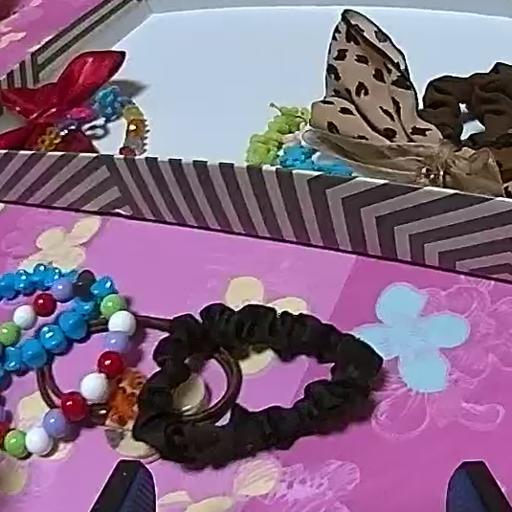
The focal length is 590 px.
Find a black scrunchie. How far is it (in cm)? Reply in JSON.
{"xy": [331, 402], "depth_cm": 16.0}
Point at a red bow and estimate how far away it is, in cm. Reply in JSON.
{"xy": [44, 103], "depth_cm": 30.4}
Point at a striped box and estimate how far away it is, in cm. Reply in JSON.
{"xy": [496, 237], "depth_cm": 17.7}
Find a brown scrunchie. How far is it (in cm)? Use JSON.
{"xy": [506, 100], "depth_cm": 21.5}
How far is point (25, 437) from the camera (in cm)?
18.2
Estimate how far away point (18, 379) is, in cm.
20.7
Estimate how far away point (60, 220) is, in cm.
26.5
